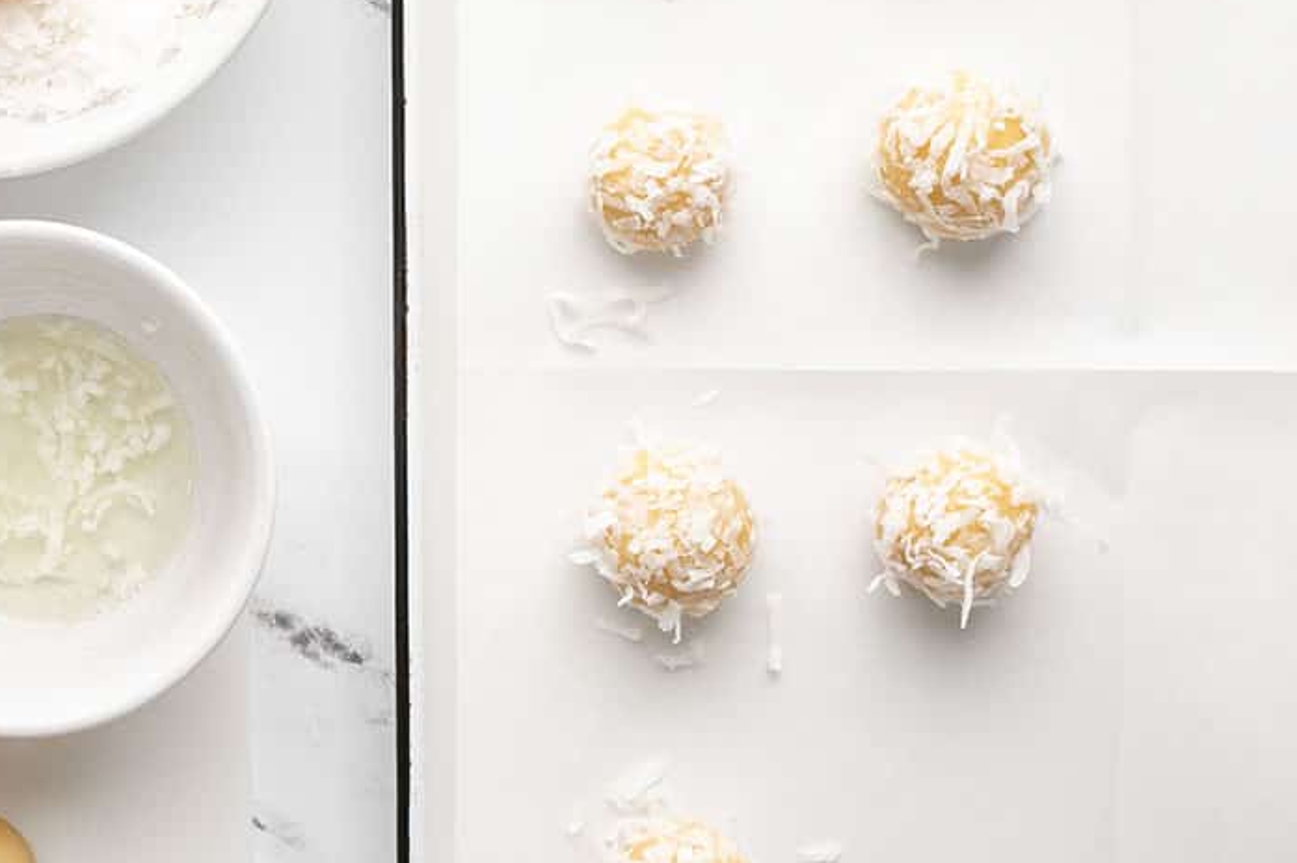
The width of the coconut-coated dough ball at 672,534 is 3.7 cm.
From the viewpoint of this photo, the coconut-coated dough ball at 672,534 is 60.1 cm away.
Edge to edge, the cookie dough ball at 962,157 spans 3.5 cm.
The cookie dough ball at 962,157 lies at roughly 60.1 cm from the camera.
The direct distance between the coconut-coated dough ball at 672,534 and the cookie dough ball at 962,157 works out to 9.3 cm.
